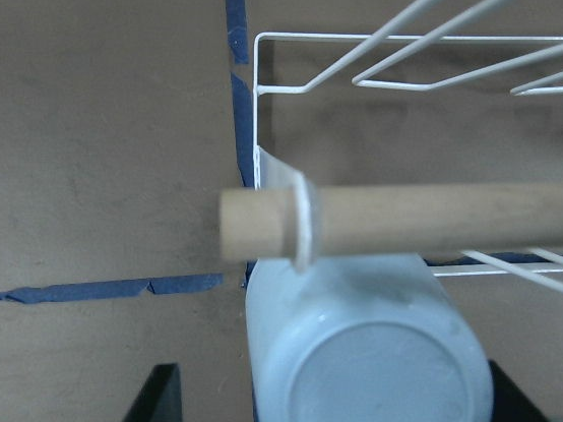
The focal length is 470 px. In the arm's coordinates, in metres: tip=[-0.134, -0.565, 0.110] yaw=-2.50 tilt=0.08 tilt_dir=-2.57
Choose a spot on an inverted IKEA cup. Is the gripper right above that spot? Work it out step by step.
Inverted IKEA cup: at (372, 364)
Going straight down, the gripper lands at: (293, 286)
Gap right in the image ≈ 0.003 m
Gap up in the image ≈ 0.029 m, after correcting for the viewing angle (in raw pixels, the point is below the landing spot)
Image right, in the arm's axes = (cos(yaw), sin(yaw)) = (cos(-2.50), sin(-2.50)) = (-0.801, -0.598)
Image up, in the arm's axes = (-sin(yaw), cos(yaw)) = (0.598, -0.801)
Move = gap right × image right + gap up × image up = 0.003 × (-0.801, -0.598) + 0.029 × (0.598, -0.801) = (0.015, -0.025) m
Target = tip + move = (-0.134, -0.565) + (0.015, -0.025) = (-0.119, -0.590) m
Distance to move = √(0.015² + (-0.025)²) = 0.029 m
Lined up (within 0.02 m)? 0.029 ≥ 0.02, so no
